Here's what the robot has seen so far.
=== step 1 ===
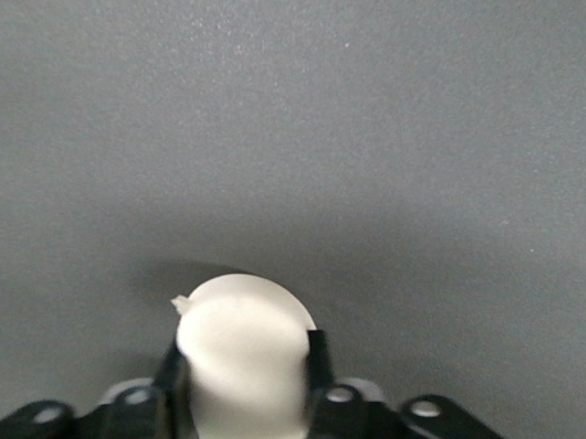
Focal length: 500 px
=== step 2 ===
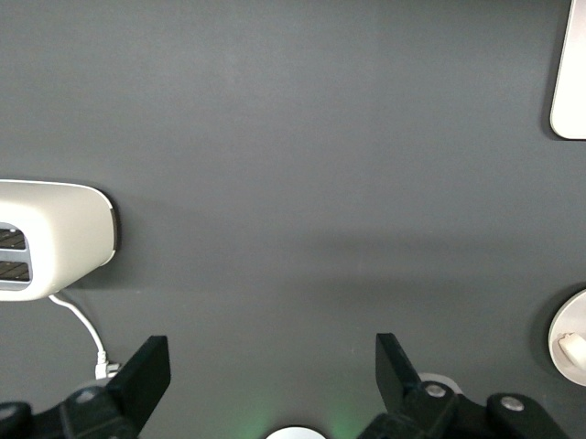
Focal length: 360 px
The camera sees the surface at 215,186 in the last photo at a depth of fifty-six centimetres.
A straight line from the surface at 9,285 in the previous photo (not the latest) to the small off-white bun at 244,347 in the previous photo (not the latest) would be nine centimetres long.
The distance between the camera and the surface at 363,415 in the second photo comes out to sixty-six centimetres.
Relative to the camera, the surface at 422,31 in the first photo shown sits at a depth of fifteen centimetres.
